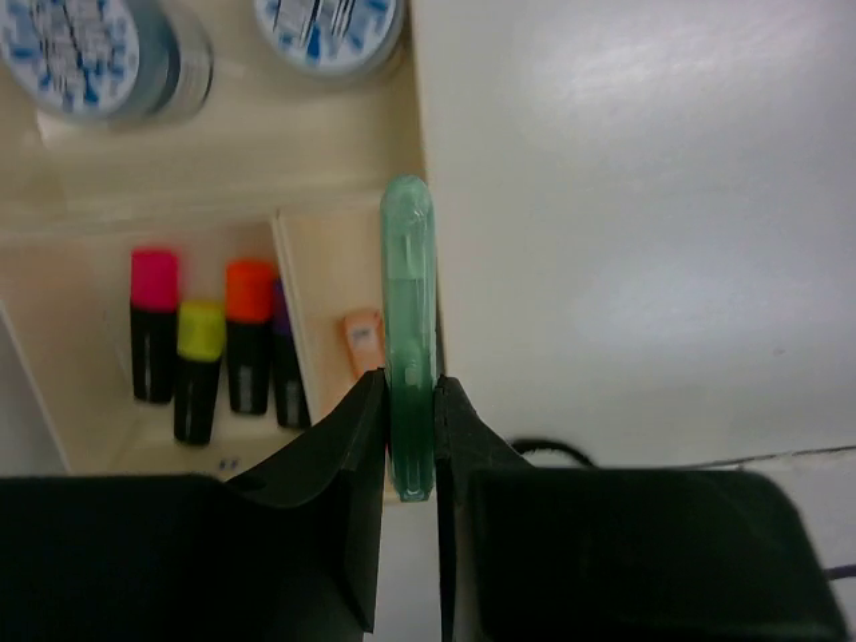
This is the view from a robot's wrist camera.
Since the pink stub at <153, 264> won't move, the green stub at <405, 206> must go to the left in the image to meet it.
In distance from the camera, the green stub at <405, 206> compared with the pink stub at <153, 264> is closer.
